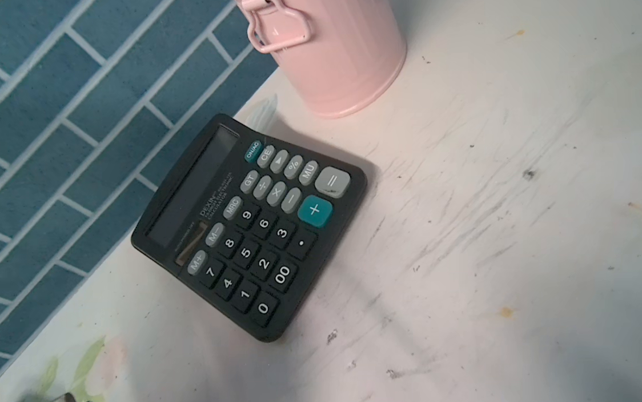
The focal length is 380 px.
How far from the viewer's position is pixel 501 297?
180 millimetres

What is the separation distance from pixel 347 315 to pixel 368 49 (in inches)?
6.41

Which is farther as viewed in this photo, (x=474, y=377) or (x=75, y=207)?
(x=75, y=207)

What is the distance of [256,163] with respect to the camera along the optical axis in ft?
0.933

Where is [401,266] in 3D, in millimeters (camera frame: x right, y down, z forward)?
(46, 36, 214)

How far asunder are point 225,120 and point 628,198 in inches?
10.19

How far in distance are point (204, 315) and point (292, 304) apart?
0.083 m

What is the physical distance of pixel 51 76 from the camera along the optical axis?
351 mm

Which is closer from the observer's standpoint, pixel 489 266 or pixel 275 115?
pixel 489 266

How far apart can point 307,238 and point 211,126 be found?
0.418 ft

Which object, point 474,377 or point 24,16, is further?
point 24,16

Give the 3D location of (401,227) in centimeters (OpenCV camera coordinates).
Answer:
(4.8, 1.6, 22.8)

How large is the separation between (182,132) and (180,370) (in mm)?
257

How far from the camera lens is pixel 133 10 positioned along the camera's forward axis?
0.364 meters

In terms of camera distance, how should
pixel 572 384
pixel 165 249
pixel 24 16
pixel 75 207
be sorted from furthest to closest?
pixel 75 207
pixel 24 16
pixel 165 249
pixel 572 384

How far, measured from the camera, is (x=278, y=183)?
0.265 metres

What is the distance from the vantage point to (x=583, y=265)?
0.171m

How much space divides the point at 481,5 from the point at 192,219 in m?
0.255

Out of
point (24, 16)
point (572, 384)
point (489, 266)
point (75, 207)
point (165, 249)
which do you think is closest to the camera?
point (572, 384)

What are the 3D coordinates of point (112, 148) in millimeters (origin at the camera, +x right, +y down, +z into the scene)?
(-211, -47, 400)

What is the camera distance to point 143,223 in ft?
0.931

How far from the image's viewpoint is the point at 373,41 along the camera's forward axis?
0.265 m

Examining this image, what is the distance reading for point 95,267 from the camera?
1.453ft
